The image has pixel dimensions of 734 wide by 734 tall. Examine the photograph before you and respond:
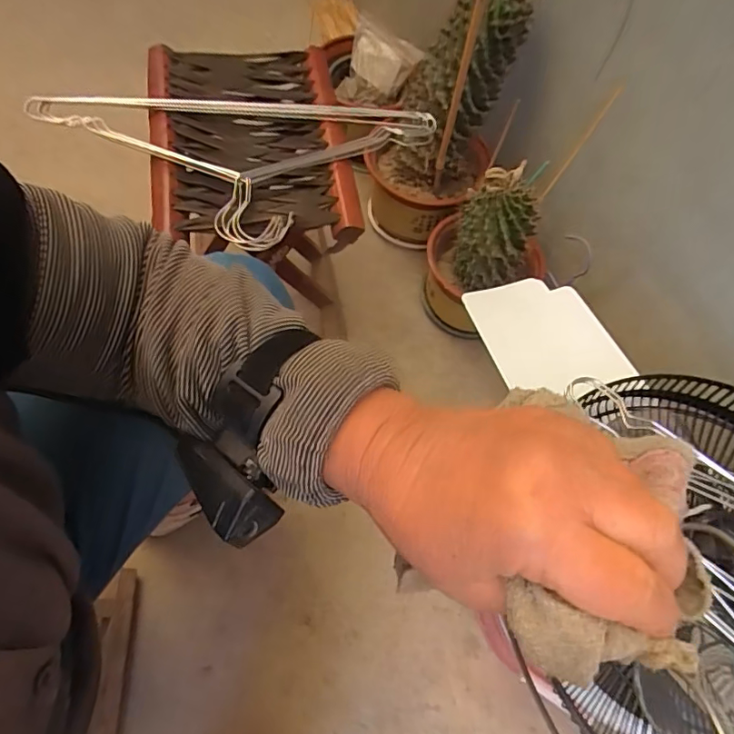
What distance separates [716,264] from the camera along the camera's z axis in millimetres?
582

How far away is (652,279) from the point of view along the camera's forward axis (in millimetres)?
668

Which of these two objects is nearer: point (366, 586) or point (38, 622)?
point (38, 622)

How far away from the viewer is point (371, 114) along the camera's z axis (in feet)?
2.116

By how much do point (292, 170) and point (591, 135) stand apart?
404 millimetres

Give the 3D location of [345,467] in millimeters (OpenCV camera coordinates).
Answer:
(-10, 45, 234)

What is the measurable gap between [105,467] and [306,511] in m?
0.380

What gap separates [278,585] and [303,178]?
20.08 inches

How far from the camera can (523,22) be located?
2.294ft

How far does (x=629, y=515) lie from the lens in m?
0.183

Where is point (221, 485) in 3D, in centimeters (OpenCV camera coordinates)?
(-7.4, 6.0, 26.3)

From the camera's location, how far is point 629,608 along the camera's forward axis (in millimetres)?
177

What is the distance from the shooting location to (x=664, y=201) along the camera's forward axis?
0.637 m

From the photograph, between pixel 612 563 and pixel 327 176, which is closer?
pixel 612 563

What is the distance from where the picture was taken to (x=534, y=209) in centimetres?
72.2

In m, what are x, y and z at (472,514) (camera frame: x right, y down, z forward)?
(0.039, 0.054, 0.191)

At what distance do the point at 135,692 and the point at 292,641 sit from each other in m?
0.187

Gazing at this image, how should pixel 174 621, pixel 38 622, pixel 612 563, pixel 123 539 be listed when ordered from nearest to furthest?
pixel 612 563 → pixel 38 622 → pixel 123 539 → pixel 174 621

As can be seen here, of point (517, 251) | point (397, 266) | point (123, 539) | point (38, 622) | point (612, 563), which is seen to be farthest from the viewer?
point (397, 266)

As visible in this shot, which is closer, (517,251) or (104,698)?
(104,698)

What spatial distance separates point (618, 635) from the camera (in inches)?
7.09

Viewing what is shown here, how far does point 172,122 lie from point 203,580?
559 millimetres

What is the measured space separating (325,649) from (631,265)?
0.641 m
